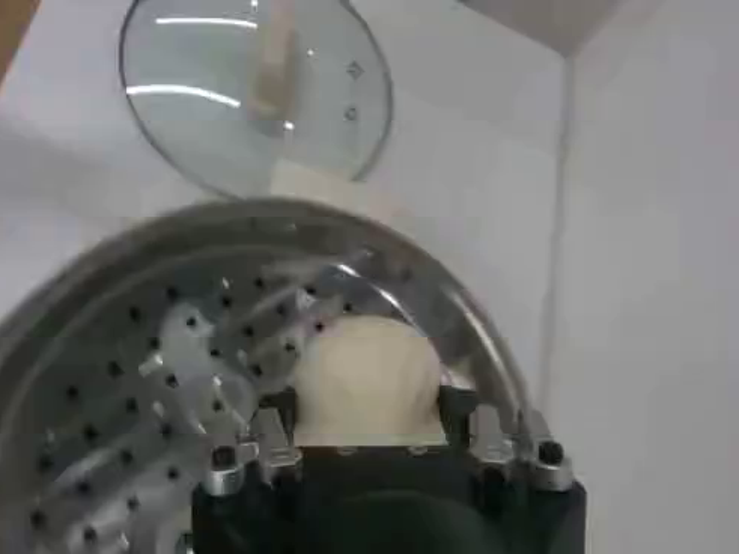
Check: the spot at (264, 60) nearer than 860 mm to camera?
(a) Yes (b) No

a

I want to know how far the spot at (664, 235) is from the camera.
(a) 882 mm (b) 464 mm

b

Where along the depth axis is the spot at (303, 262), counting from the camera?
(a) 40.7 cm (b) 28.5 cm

b

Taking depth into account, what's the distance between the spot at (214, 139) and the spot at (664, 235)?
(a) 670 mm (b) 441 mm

b

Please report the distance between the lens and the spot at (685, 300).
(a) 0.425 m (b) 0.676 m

a

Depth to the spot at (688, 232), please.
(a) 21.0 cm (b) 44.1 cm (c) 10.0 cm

b

